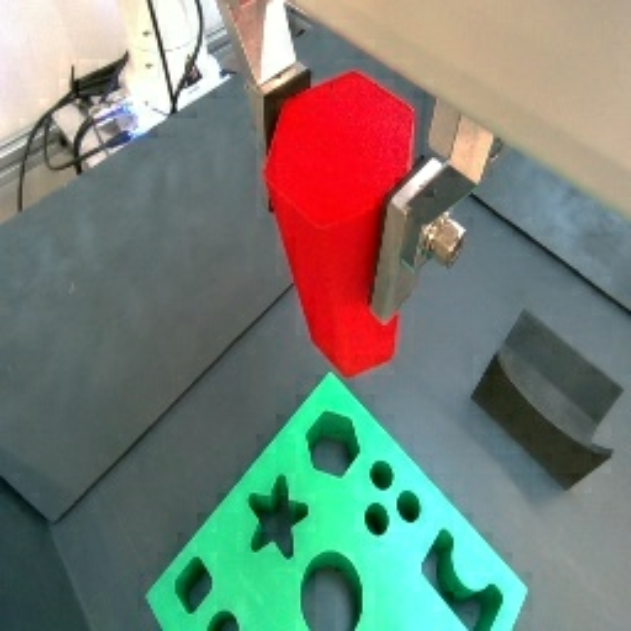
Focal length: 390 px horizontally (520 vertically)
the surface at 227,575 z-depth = 13 inches
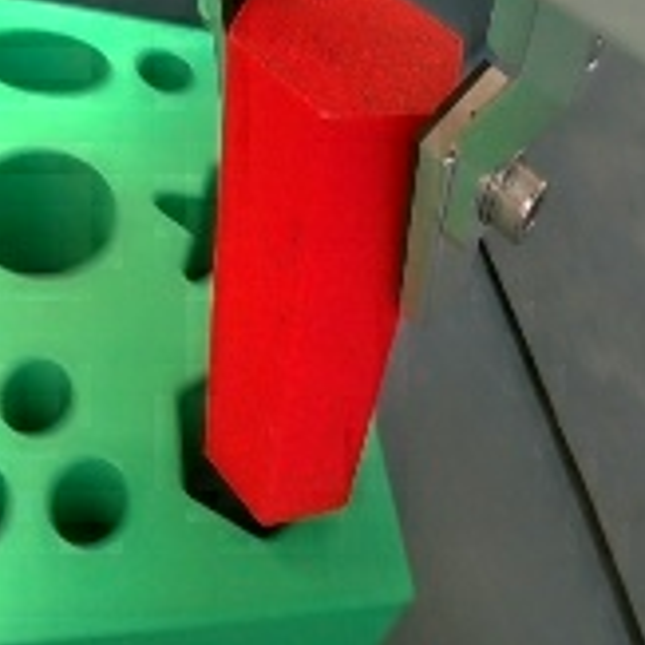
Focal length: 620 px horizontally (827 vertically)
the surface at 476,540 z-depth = 10 inches
